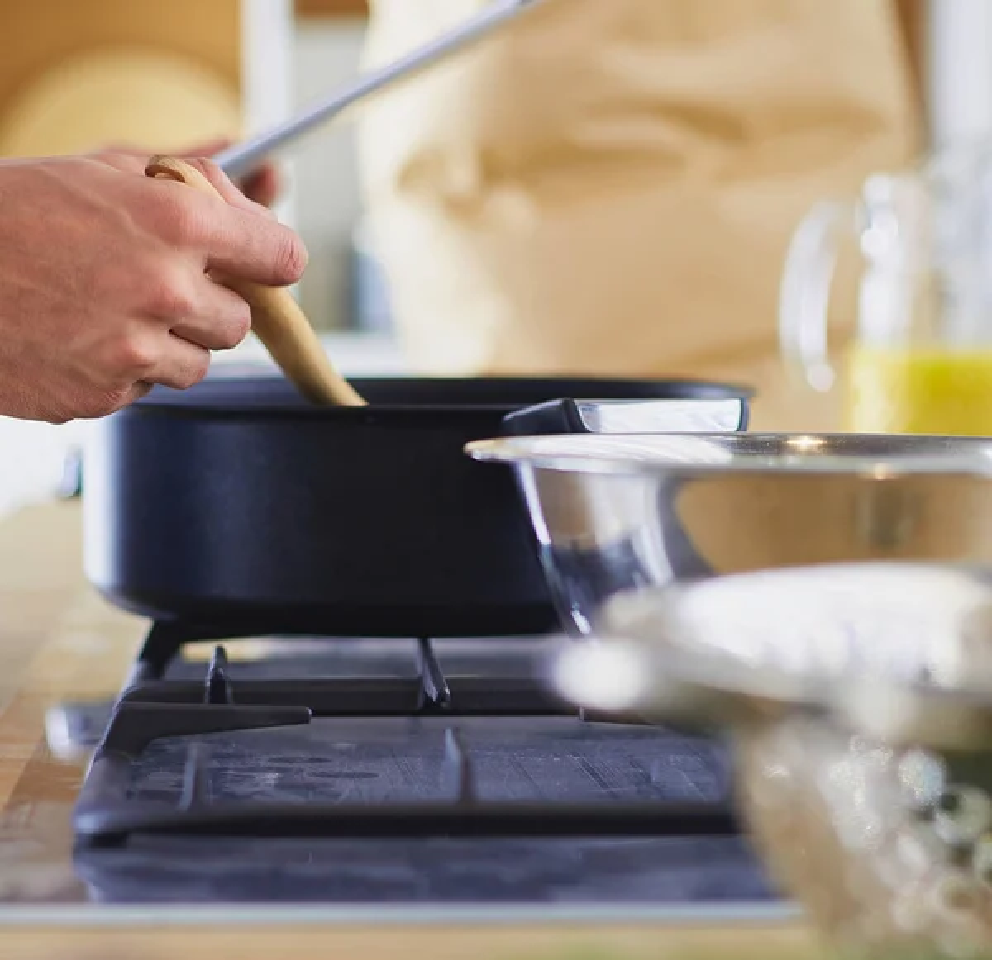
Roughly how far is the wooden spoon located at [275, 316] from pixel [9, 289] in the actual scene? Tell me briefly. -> Somewhere around 11.3 centimeters.
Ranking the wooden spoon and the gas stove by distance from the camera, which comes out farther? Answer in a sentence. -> That would be the wooden spoon.
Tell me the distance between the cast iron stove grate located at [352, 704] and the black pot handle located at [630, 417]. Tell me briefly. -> approx 15.2 centimeters
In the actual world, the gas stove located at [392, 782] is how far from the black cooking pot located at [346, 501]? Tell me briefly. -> 15.4 centimeters
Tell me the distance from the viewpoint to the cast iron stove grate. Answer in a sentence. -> Its depth is about 98.6 centimeters.
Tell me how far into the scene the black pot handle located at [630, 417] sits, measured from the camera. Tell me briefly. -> About 97.4 centimeters.
